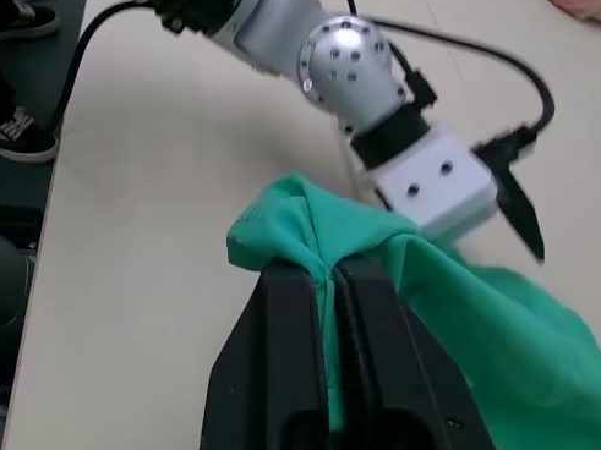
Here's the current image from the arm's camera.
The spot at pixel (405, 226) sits 4 in from the camera.
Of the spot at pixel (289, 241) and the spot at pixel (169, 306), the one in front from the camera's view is the spot at pixel (289, 241).
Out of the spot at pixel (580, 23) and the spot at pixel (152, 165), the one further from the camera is the spot at pixel (580, 23).
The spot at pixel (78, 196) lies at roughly 11 in from the camera.
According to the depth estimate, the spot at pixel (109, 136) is 12 in from the camera.
